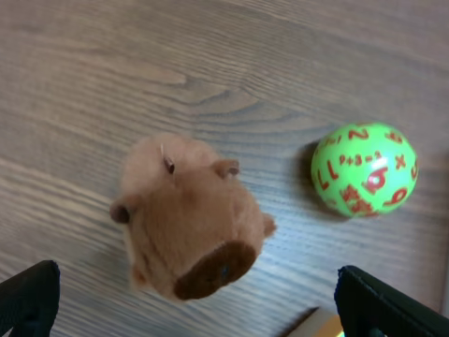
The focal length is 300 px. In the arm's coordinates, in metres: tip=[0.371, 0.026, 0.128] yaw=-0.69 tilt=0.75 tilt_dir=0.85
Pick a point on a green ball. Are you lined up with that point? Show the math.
Green ball: at (364, 162)
Spot straight below the gripper: (195, 272)
Gap right in the picture ≈ 0.102 m
Gap up in the picture ≈ 0.062 m
Picture right, in the arm's axes = (cos(yaw), sin(yaw)) = (cos(-0.69), sin(-0.69)) = (0.771, -0.637)
Picture up, in the arm's axes = (-sin(yaw), cos(yaw)) = (0.637, 0.771)
Move = gap right × picture right + gap up × picture up = 0.102 × (0.771, -0.637) + 0.062 × (0.637, 0.771) = (0.118, -0.017) m
Target = tip + move = (0.371, 0.026) + (0.118, -0.017) = (0.489, 0.009) m
Distance to move = √(0.118² + (-0.017)²) = 0.119 m
Lined up (within 0.02 m)? 0.119 ≥ 0.02, so no
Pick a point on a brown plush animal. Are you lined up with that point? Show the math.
Brown plush animal: at (197, 228)
Spot straight below the gripper: (195, 272)
Gap right in the picture ≈ 0.000 m
Gap up in the picture ≈ 0.018 m
Picture right, in the arm's axes = (cos(yaw), sin(yaw)) = (cos(-0.69), sin(-0.69)) = (0.771, -0.637)
Picture up, in the arm's axes = (-sin(yaw), cos(yaw)) = (0.637, 0.771)
Move = gap right × picture right + gap up × picture up = 0.000 × (0.771, -0.637) + 0.018 × (0.637, 0.771) = (0.011, 0.014) m
Target = tip + move = (0.371, 0.026) + (0.011, 0.014) = (0.382, 0.040) m
Distance to move = √(0.011² + 0.014²) = 0.018 m
Lined up (within 0.02 m)? 0.018 < 0.02, so yes
